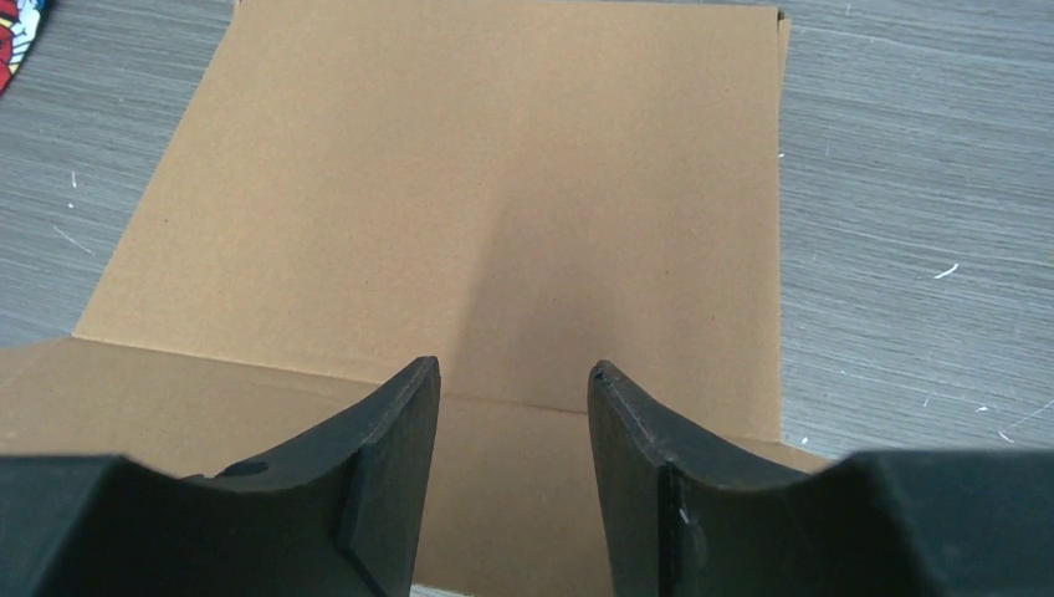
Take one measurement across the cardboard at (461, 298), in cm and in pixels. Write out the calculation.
True span ≈ 25.3 cm
Endpoints: (92, 298), (778, 298)
Span in pixels = 778 - 92 = 686 px
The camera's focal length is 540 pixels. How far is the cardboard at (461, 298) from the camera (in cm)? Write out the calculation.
Depth = focal length × true span / span in pixels = 540 × 25.3 / 686 = 19.9 cm
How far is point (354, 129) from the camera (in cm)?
22.3
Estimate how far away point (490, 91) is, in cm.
22.5
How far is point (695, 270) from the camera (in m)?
0.191
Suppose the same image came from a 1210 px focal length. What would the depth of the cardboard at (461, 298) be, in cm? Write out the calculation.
Depth = focal length × true span / span in pixels = 1210 × 25.3 / 686 = 44.6 cm
